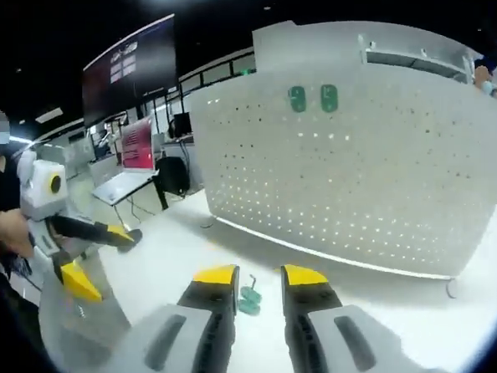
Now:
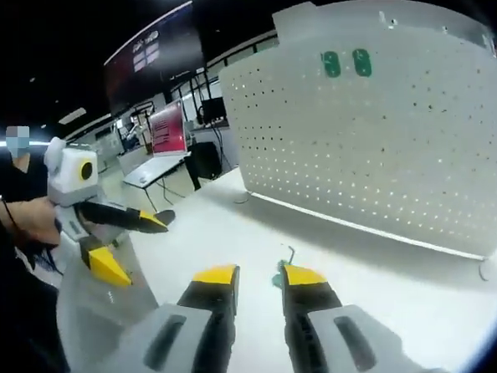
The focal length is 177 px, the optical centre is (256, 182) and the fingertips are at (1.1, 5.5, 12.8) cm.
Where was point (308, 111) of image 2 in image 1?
[272, 143]
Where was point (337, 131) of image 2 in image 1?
[301, 162]
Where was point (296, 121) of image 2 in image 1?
[260, 151]
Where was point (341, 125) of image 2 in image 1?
[305, 156]
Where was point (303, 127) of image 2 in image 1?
[267, 158]
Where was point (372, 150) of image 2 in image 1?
[334, 182]
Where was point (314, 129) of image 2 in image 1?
[278, 158]
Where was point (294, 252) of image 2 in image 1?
[255, 280]
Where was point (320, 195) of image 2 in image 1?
[282, 224]
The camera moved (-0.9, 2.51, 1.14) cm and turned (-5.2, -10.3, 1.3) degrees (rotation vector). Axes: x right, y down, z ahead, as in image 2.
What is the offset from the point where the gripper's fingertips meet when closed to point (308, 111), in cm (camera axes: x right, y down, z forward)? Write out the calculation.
Same point in image 1: (272, 143)
Lens distortion: too large to triangulate
Depth by eye ≈ 29.0 cm
Right of the camera ≈ 9.2 cm
Down from the camera ≈ -12.8 cm
From the fingertips = (right, down, depth) − fingertips = (9.2, -12.8, 29.0) − (1.1, 5.5, 12.8) = (8.1, -18.3, 16.2) cm
Between the fingers? no
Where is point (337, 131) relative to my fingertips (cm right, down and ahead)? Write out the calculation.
Same point in image 1: (301, 162)
Lens distortion: too large to triangulate
Depth by eye ≈ 27.1 cm
Right of the camera ≈ 13.7 cm
Down from the camera ≈ -8.7 cm
From the fingertips = (right, down, depth) − fingertips = (13.7, -8.7, 27.1) − (1.1, 5.5, 12.8) = (12.6, -14.2, 14.3) cm
Between the fingers? no
